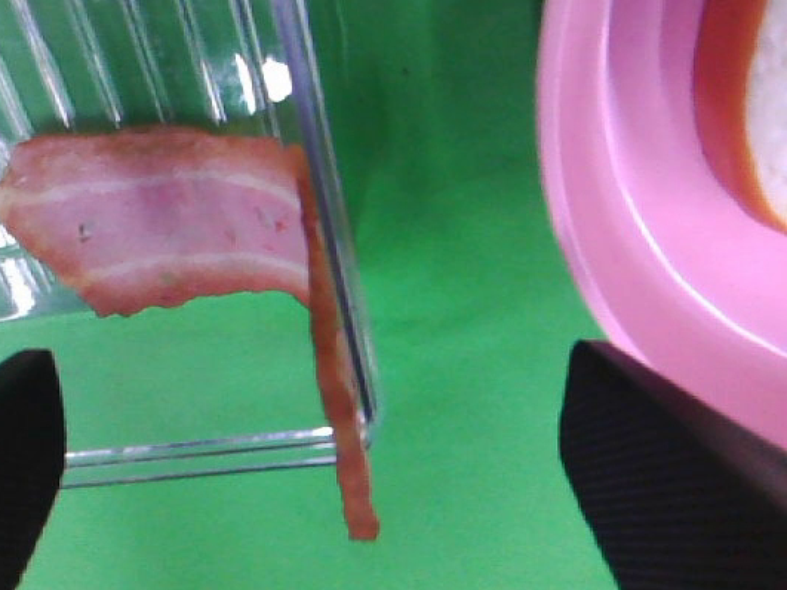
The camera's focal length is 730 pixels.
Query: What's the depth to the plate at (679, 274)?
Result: The depth is 16.0 centimetres.
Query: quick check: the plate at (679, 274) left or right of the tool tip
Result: Easy: right.
